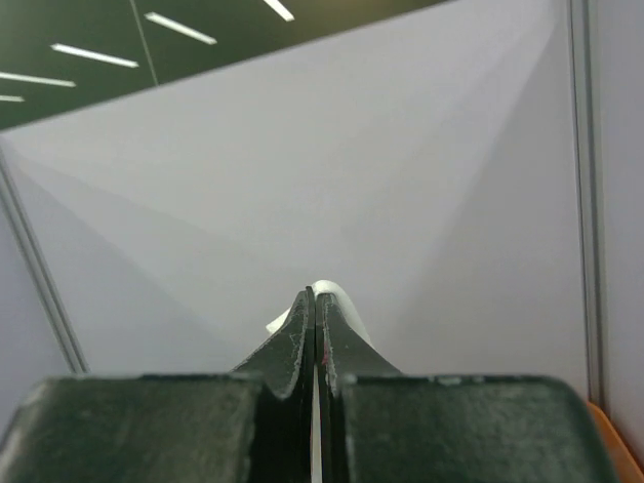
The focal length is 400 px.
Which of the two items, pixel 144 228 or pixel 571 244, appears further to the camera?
pixel 144 228

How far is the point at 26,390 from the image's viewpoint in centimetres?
91.8

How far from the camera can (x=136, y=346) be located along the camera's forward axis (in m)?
0.992

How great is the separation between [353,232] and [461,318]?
11.05 inches

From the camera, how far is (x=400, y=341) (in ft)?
2.785

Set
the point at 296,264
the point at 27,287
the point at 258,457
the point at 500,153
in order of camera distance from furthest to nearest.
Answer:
the point at 27,287 → the point at 296,264 → the point at 500,153 → the point at 258,457

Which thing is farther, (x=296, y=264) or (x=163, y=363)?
(x=163, y=363)

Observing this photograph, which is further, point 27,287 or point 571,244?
point 27,287

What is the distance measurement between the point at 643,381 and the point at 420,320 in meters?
0.366

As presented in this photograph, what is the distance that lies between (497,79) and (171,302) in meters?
0.813

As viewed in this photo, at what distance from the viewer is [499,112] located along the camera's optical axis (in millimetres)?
687

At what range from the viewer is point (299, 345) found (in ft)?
0.304

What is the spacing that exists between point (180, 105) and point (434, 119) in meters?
0.491

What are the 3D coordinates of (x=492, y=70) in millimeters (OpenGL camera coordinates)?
(288, 289, -671)

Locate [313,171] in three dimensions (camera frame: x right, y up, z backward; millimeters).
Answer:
(-17, 135, -781)

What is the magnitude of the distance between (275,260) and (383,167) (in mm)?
296

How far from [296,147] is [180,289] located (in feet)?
1.402

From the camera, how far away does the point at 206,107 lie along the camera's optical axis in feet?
2.582

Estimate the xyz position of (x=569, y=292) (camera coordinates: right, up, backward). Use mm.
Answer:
(468, -97, -750)

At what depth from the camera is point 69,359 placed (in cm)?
102.5

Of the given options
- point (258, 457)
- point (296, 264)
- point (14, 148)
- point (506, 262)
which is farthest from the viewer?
point (14, 148)

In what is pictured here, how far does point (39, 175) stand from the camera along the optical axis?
35.71 inches

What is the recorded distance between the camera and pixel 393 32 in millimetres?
685
